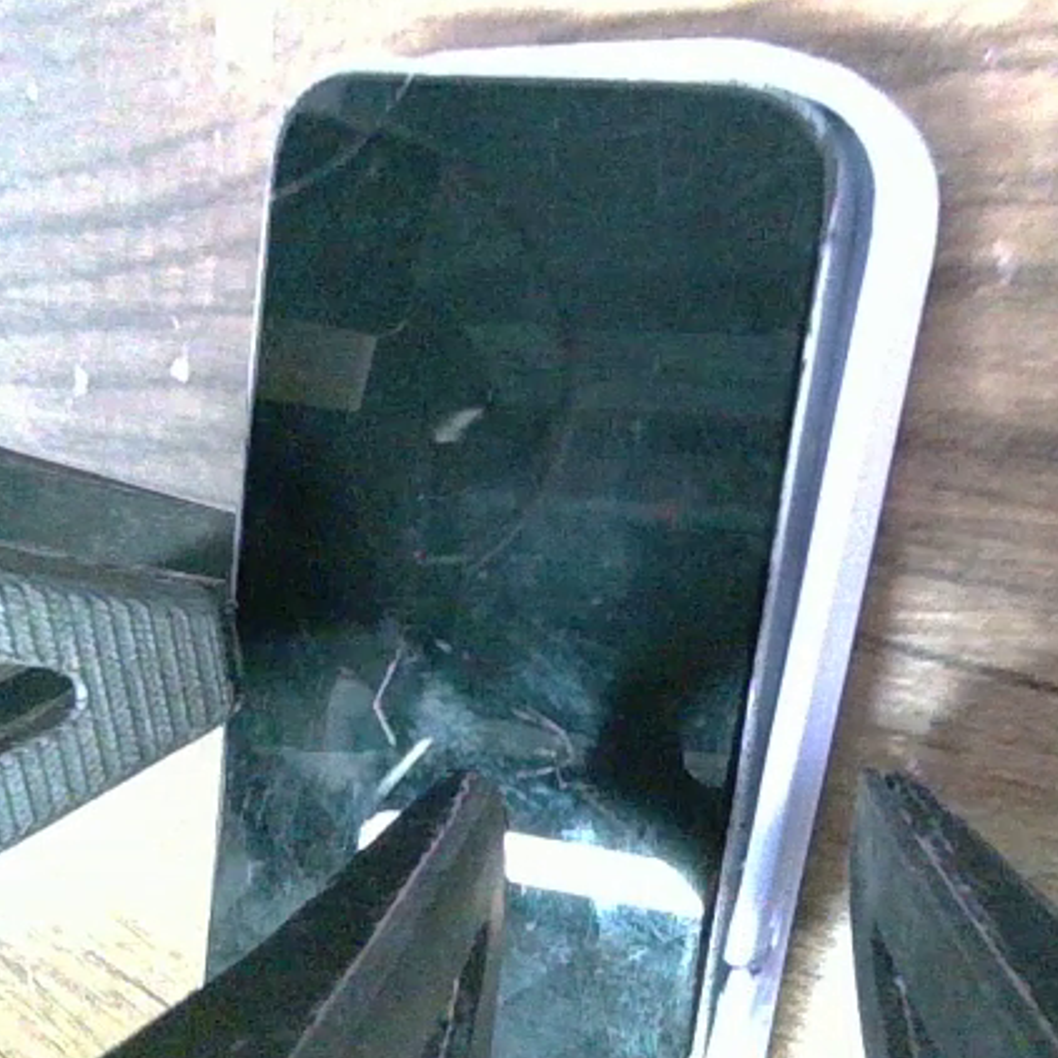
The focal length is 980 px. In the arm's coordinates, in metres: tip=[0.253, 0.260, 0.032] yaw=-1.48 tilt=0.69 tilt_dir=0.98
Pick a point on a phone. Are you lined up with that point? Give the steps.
Phone: pixel (592, 297)
Going straight down, the gripper lands at: (678, 831)
Offset right in the picture ~ -0.007 m
Offset up in the picture ~ 0.052 m
Picture right, in the arm's axes = (cos(yaw), sin(yaw)) = (cos(-1.48), sin(-1.48)) = (0.091, -0.996)
Picture up, in the arm's axes = (-sin(yaw), cos(yaw)) = (0.996, 0.091)
Move = offset right * picture right + offset up * picture up = -0.007 * (0.091, -0.996) + 0.052 * (0.996, 0.091) = (0.051, 0.012) m
Goal = tip + move = (0.253, 0.260) + (0.051, 0.012) = (0.304, 0.272) m
Distance to move = sqrt(0.051**2 + 0.012**2) = 0.052 m
Lined up (within 0.02 m)? 0.052 >= 0.02, so no
